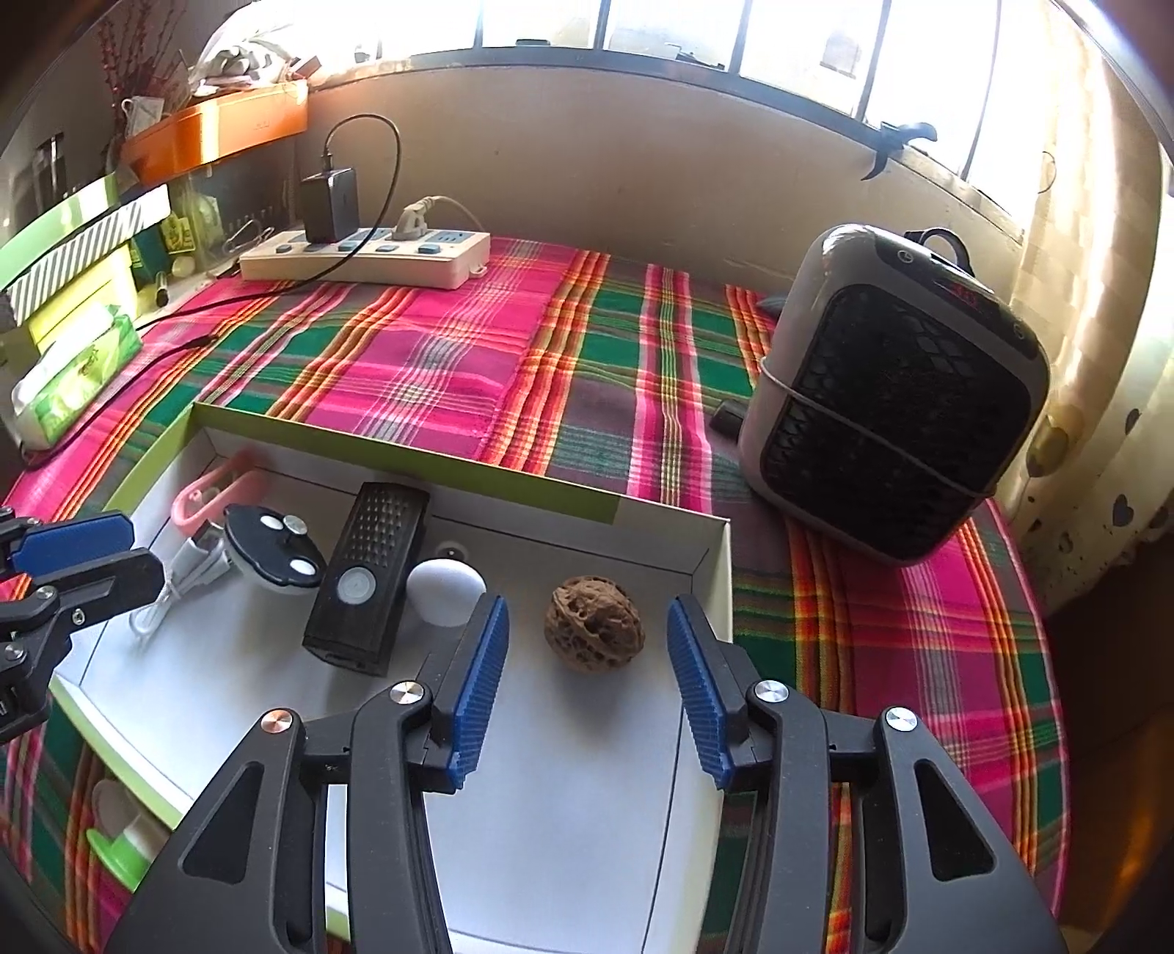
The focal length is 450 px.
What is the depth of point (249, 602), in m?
0.131
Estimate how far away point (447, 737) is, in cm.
6.8
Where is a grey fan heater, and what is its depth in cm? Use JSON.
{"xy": [896, 397], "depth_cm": 13.1}
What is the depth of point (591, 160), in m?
0.376
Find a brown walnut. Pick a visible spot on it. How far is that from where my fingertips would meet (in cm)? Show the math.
Where the fingertips would meet: pixel (587, 616), depth ≈ 12.9 cm
Brown walnut: pixel (593, 622), depth ≈ 12.4 cm
Ahead = object depth - fingertip depth = 12.4 - 12.9 = -0.5 cm
Right of the fingertips ≈ 0.1 cm
Down from the fingertips ≈ 0.0 cm
Distance = √(ahead² + right² + down²) = √((-0.5)² + 0.1² + 0.0²) = 0.5 cm
